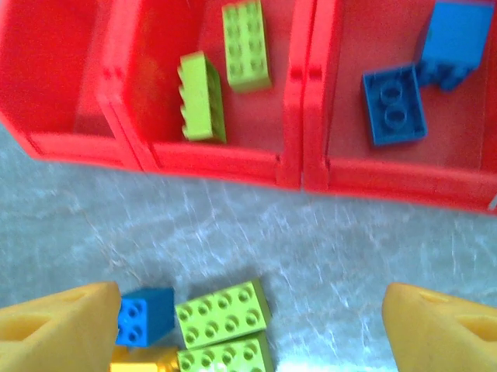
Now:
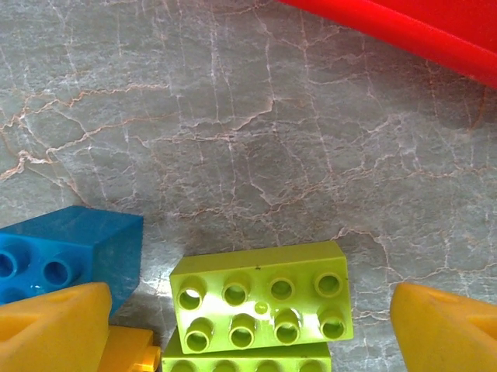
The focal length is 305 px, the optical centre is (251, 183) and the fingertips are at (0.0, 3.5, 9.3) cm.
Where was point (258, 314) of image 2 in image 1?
[216, 320]
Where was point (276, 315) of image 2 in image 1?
[224, 318]
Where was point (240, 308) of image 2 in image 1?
[208, 318]
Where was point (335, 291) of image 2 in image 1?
[248, 300]
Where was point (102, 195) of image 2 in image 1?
[148, 276]
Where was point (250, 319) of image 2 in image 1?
[213, 323]
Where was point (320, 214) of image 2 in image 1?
[248, 264]
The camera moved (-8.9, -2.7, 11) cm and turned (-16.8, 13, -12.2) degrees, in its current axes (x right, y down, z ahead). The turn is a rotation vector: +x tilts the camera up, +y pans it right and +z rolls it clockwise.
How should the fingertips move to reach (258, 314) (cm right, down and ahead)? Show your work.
Match in image 1: (216, 320)
Lens distortion: small
With the camera's turn undone = (216, 320) rotated by (16.8, -13, 12.2) degrees = (130, 211)
Parallax in x = 130 - 258 = -128 px
Pixels from centre = 130 - 251 = -121 px
Depth = (focal length * move right - pixels from centre * move ahead) / parallax = (305 * (-8.9) - (-121) * 11) / (-128) = (-2714.5 - (-1331)) / (-128) = -1383.5 / (-128) = 10.8 cm
Right of the camera = (x - centre x) * depth / focal length = (258 - 251) * 10.8 / 305 = 0.2 cm
Down from the camera = (y - centre y) * depth / focal length = (314 - 183) * 10.8 / 305 = 4.6 cm
Offset = (right, down, depth) - fingertips = (0.2, 4.6, 10.8) - (0.0, 3.5, 9.3) = (0.2, 1.1, 1.5) cm
Would the fingertips close on that exact spot? maybe
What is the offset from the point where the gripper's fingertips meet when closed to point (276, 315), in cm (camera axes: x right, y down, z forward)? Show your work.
Match in image 1: (224, 318)
Lens distortion: small
With the camera's turn undone = (224, 318) rotated by (16.8, -13, 12.2) degrees = (138, 210)
Parallax in x = 138 - 276 = -138 px
Pixels from centre = 138 - 251 = -113 px
Depth = (focal length * move right - pixels from centre * move ahead) / parallax = (305 * (-8.9) - (-113) * 11) / (-138) = (-2714.5 - (-1243)) / (-138) = -1471.5 / (-138) = 10.7 cm
Right of the camera = (x - centre x) * depth / focal length = (276 - 251) * 10.7 / 305 = 0.9 cm
Down from the camera = (y - centre y) * depth / focal length = (315 - 183) * 10.7 / 305 = 4.6 cm
Offset = (right, down, depth) - fingertips = (0.9, 4.6, 10.7) - (0.0, 3.5, 9.3) = (0.9, 1.1, 1.4) cm
Would the fingertips close on that exact spot? maybe
